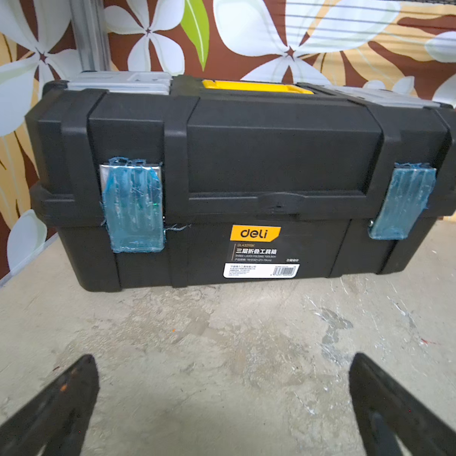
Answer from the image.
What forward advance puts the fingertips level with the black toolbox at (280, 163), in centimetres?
15.4 cm

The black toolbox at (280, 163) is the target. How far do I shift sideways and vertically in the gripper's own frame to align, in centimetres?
4.6 cm right; 3.2 cm up

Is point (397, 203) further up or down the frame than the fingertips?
up

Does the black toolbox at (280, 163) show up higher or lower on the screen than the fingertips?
higher

